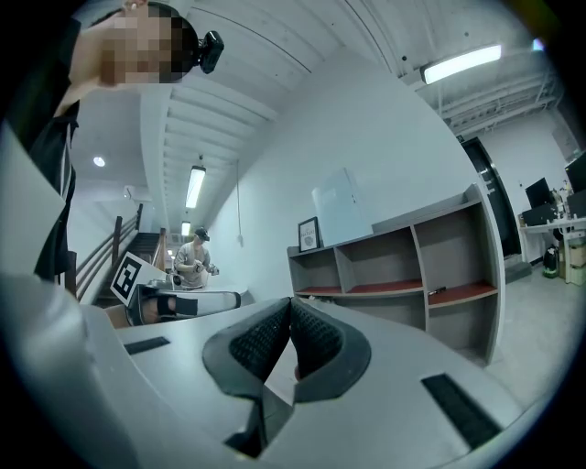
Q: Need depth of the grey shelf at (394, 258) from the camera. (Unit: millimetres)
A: Approx. 506 mm
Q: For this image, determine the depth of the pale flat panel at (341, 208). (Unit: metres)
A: Approx. 0.593 m
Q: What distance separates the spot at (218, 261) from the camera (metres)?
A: Approx. 2.351 m
